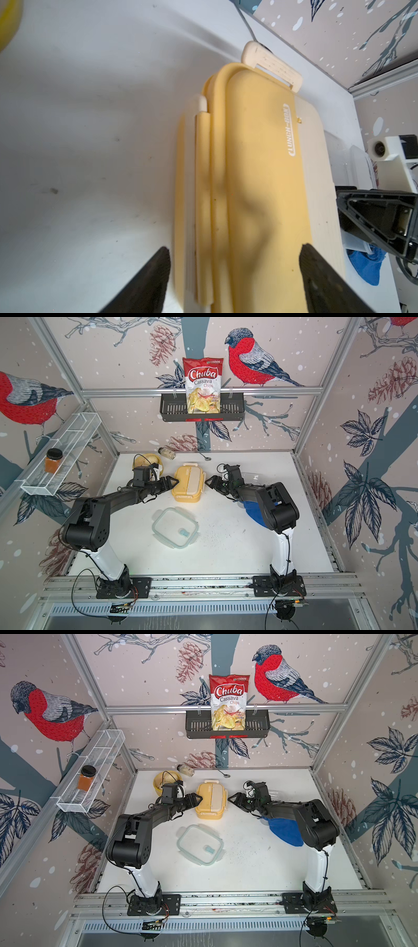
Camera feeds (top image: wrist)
In the gripper's frame, the end latch at column 271, row 65 sits relative to its pointing line, up or down, at 8.2 centimeters up.
Only counting the approach direction, the end latch at column 271, row 65 is forward of the fingertip plane by 12.1 centimeters.
Centering the tool tip on the end latch at column 271, row 65 calls for a sideways translation of 3.6 centimeters to the right.
